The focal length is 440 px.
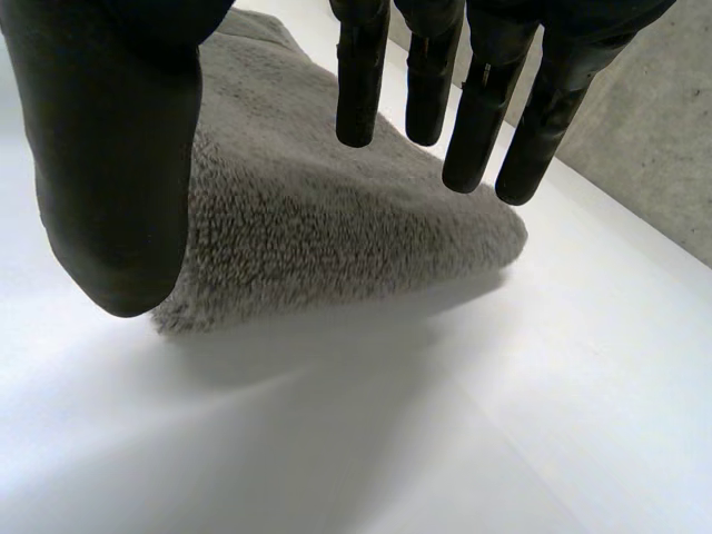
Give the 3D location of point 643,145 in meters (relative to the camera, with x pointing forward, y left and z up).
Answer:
(0.579, -0.389, 0.158)

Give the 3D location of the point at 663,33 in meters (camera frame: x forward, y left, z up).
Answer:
(0.546, -0.392, 0.289)

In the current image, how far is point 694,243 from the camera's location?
0.556 meters

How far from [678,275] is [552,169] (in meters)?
0.202

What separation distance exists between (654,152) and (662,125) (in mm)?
35

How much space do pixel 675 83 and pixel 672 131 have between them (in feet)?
0.190

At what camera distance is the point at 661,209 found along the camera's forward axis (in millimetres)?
575

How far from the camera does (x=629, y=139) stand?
58.9 centimetres

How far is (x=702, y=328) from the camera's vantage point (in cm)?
39.0

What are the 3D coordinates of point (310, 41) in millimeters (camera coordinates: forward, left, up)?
(582, 55, 296)

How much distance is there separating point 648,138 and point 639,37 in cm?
13.1

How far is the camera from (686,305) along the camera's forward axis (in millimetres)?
416

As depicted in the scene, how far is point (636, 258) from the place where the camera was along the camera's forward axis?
459 mm

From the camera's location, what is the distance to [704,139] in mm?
534

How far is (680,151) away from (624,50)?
0.153m

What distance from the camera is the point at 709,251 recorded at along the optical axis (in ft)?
1.793

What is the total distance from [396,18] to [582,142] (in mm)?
421

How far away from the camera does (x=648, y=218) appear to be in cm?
58.6
